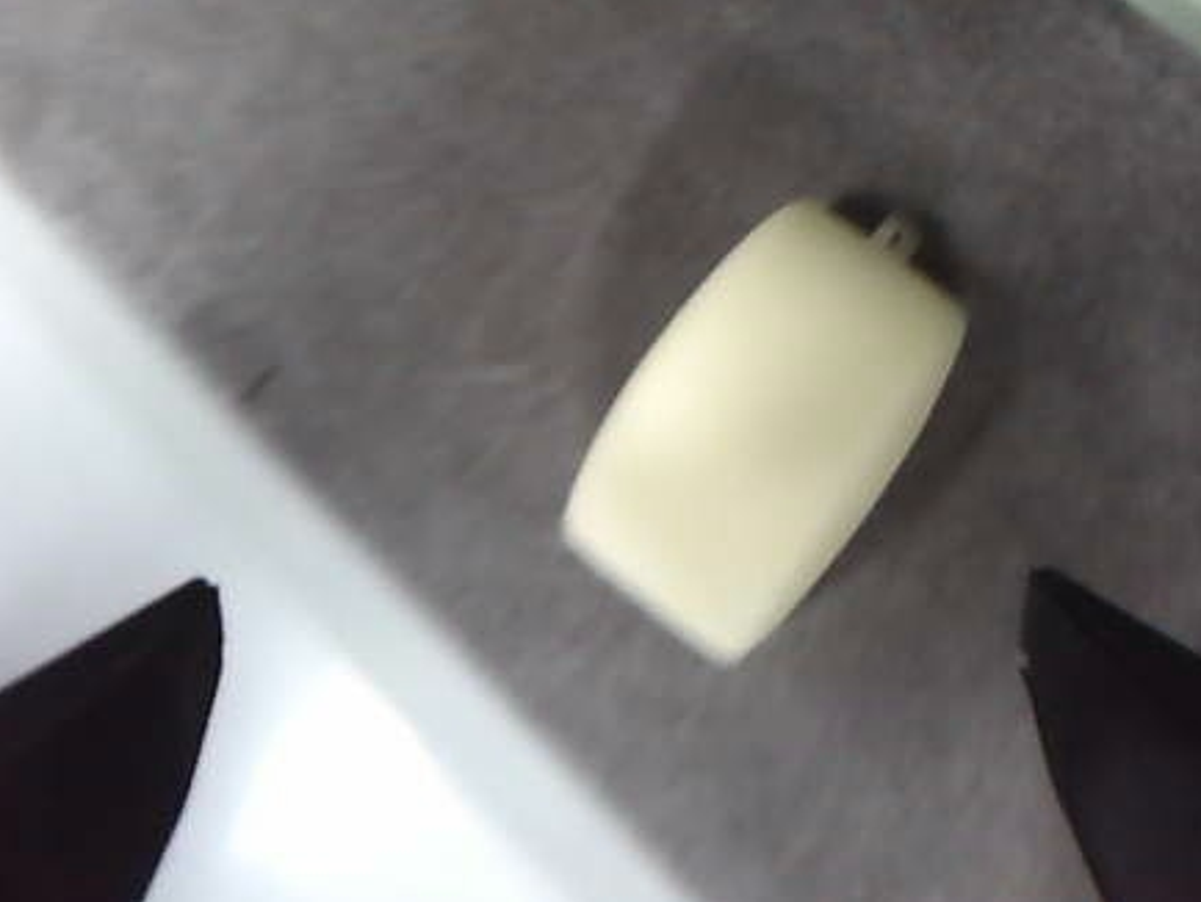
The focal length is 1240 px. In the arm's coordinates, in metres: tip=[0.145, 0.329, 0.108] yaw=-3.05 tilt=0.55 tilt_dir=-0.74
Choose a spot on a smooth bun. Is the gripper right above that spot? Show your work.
Smooth bun: at (762, 424)
Going straight down, the gripper lands at: (744, 556)
Gap right in the picture ≈ 0.003 m
Gap up in the picture ≈ 0.017 m
Picture right, in the arm's axes = (cos(yaw), sin(yaw)) = (cos(-3.05), sin(-3.05)) = (-0.996, -0.091)
Picture up, in the arm's axes = (-sin(yaw), cos(yaw)) = (0.091, -0.996)
Move = gap right × picture right + gap up × picture up = 0.003 × (-0.996, -0.091) + 0.017 × (0.091, -0.996) = (-0.001, -0.017) m
Goal = tip + move = (0.145, 0.329) + (-0.001, -0.017) = (0.144, 0.312) m
Length of the move = √((-0.001)² + (-0.017)²) = 0.017 m
Lined up (within 0.02 m)? 0.017 < 0.02, so yes
